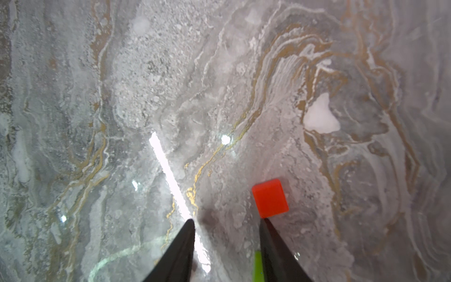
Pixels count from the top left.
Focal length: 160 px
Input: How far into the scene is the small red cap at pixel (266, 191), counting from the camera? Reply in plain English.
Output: From the lens, the small red cap at pixel (266, 191) is about 9.2 centimetres away.
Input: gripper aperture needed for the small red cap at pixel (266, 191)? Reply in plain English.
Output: The width of the small red cap at pixel (266, 191) is 1.7 centimetres.
